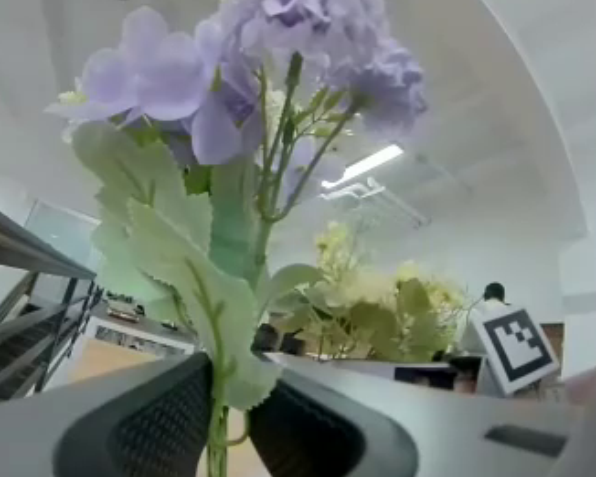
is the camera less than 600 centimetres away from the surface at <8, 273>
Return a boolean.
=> true
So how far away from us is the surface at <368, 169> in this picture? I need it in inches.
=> 123.7 inches
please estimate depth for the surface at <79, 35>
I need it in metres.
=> 1.982 metres
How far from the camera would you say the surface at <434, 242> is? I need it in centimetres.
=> 376.5 centimetres
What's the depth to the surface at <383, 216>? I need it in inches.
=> 150.5 inches
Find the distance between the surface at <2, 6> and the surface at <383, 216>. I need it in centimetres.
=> 540.7 centimetres
